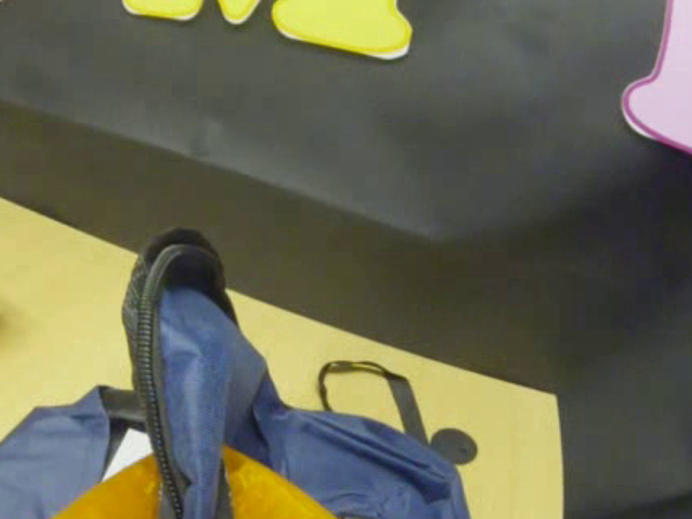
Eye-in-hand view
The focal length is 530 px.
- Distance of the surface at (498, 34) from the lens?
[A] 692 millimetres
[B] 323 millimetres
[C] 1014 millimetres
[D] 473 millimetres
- D
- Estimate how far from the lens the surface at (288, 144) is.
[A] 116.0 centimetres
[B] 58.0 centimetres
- B
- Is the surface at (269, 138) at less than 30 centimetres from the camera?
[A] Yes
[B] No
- B
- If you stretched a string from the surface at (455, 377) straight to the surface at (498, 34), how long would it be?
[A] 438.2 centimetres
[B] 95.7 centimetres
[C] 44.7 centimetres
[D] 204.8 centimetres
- C
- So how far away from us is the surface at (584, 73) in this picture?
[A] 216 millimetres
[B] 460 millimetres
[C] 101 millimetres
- B
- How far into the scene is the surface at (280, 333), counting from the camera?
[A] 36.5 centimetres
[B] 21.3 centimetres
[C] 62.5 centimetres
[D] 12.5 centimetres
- C
